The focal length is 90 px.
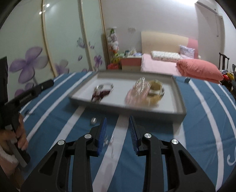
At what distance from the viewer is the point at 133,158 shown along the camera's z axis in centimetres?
13.1

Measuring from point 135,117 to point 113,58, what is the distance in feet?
6.77

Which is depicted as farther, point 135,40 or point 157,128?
point 135,40

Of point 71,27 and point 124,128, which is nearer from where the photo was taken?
point 124,128

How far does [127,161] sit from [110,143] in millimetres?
51

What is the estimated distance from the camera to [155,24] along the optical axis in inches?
57.55

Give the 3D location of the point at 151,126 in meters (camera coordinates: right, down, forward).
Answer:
(0.074, 0.067, 0.181)

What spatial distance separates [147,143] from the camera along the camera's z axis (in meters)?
0.07

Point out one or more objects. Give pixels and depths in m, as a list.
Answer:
- tray [118, 109]: 0.202 m
- silvery bead [93, 120]: 0.201 m

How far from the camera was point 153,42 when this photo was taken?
5.551 ft

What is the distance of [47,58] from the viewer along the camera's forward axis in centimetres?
70.5

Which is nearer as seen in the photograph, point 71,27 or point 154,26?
point 71,27

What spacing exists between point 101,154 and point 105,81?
0.944 feet

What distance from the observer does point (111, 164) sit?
12.5 cm

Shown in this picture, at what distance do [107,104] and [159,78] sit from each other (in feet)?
0.78

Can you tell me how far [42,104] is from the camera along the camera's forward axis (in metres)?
0.29

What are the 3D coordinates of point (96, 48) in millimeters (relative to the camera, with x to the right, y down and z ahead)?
(-437, -997, 1677)

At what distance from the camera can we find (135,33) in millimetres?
1734
